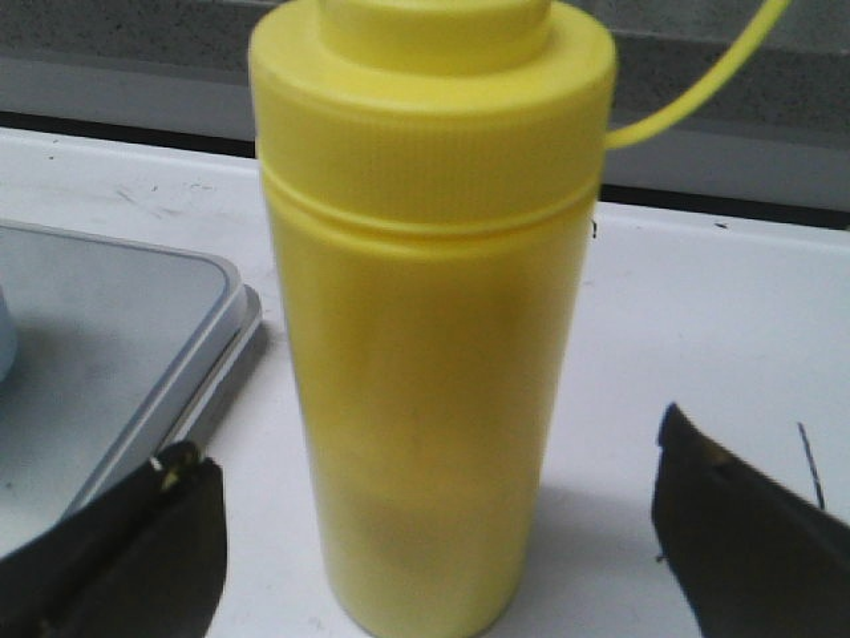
Tell me how to nudge the arm so it's aiming right at the bottle seen at (432, 138). Measure in inches. Count right and down as positive. -> -0.1, -2.4
Along the approach axis only, how far from the fingertips to the scale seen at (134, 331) in inches? -> 4.7
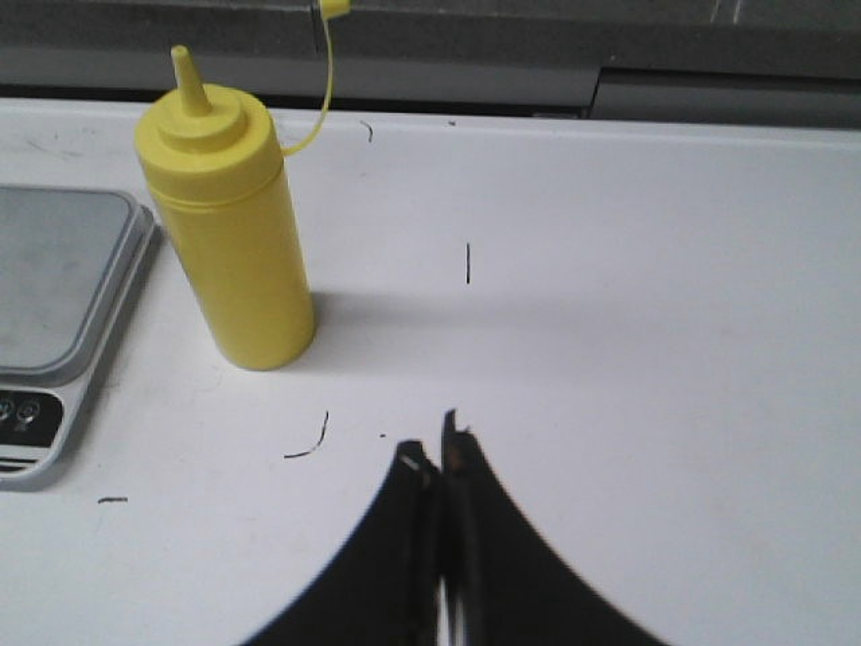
Tell me how to nudge the arm so it's aiming right at the bottle. Measure in inches. Count right and down as positive. -> -3.8, -1.2
Along the approach axis only, how far from the fingertips to the scale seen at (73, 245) in inches? -> 11.9
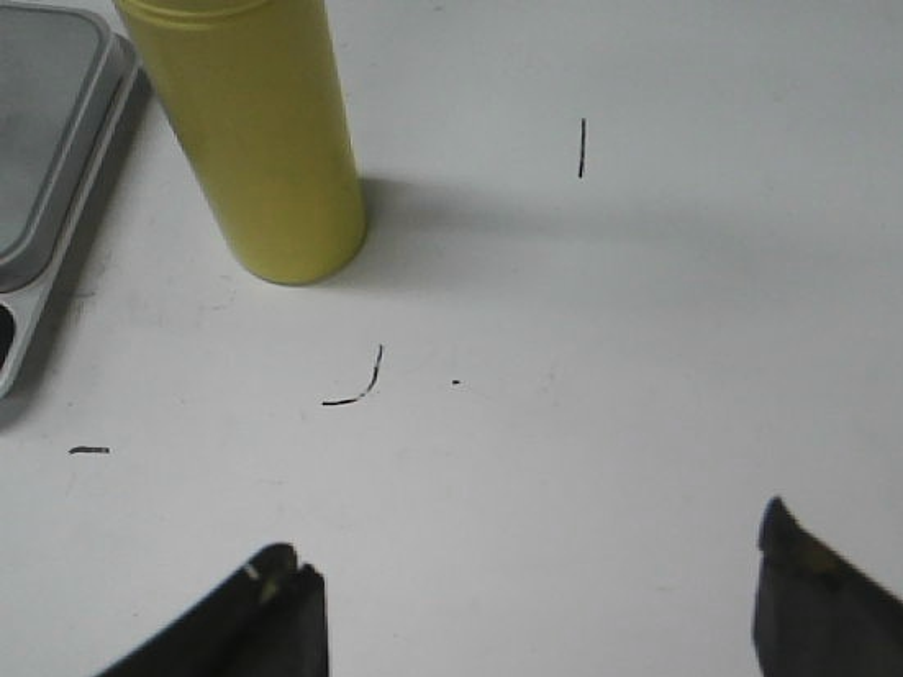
Tell me how to nudge the arm so it's aiming right at the bottle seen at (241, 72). Measure in inches. Use signs: + is right and down. -> -3.6, -2.8
Along the approach axis only, how far from the fingertips to the bottle in inches? -> 6.8
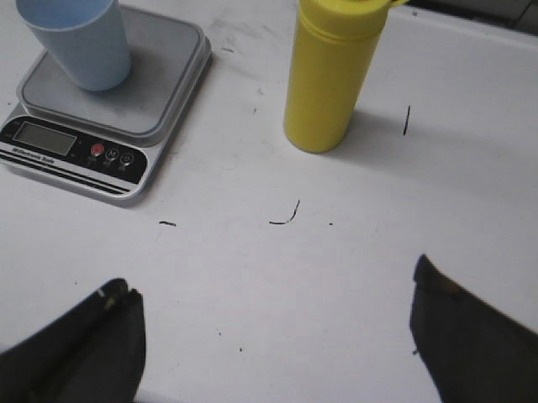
Tell me how to nudge the arm so it's aiming right at the bottle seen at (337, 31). Measure in inches. Positive means right and down. -> 1.7, -2.9
Along the approach axis only, how far from the fingertips to the small pale blue plastic cup in inches? -> 9.1
